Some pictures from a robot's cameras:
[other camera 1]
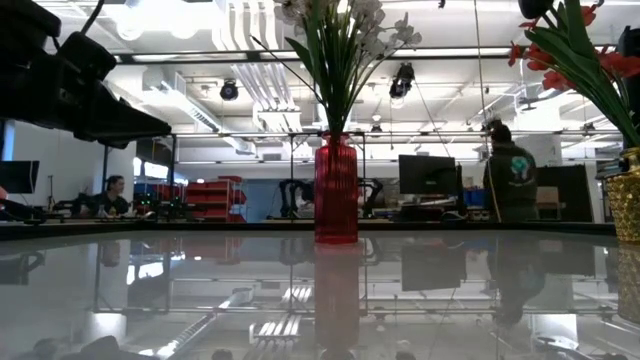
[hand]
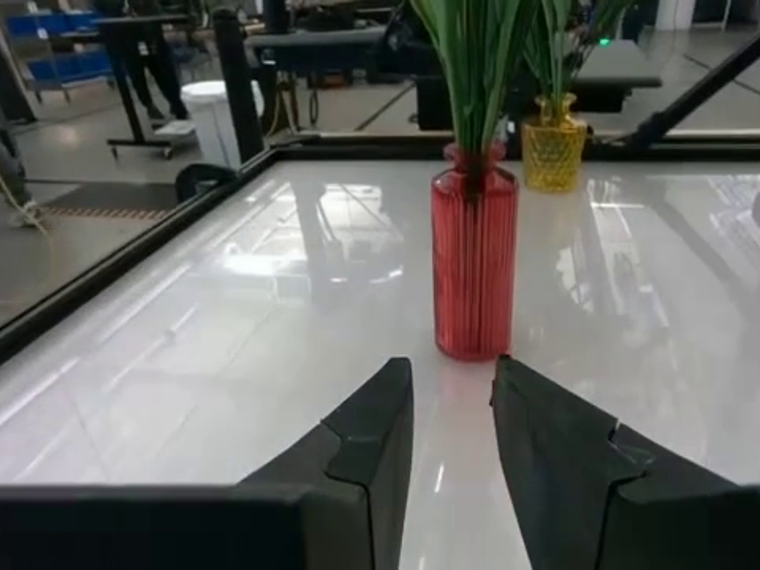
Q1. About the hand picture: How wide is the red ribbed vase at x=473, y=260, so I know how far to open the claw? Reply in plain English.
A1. Just about 1.9 inches.

